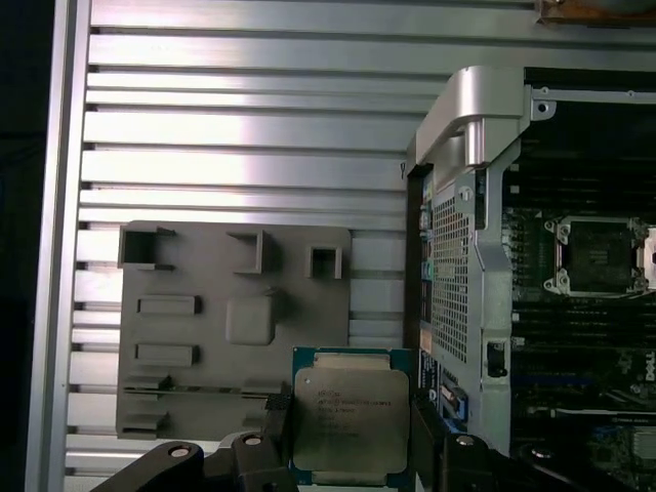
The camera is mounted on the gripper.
Which is the far one, the cpu @ column 349, row 401 or the spot at column 489, row 50?
Answer: the spot at column 489, row 50
Quick one: depth of the spot at column 106, row 427?
Answer: 15.4 in
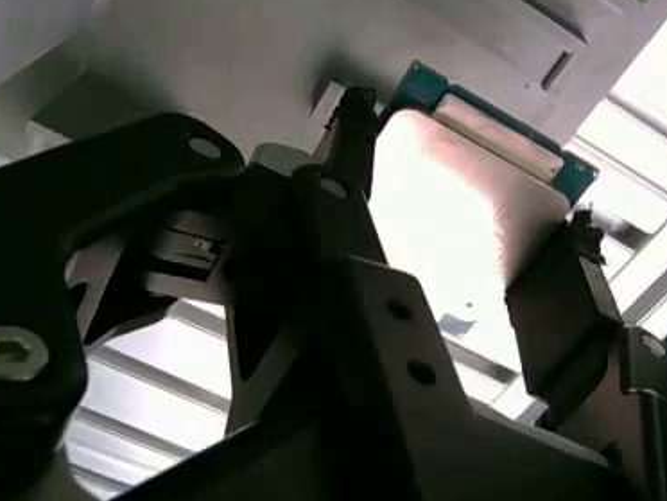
Which is the far one, the spot at column 176, row 376 or the cpu @ column 465, row 202?
Answer: the spot at column 176, row 376
Quick one: depth of the spot at column 375, row 45?
Answer: 8.3 in
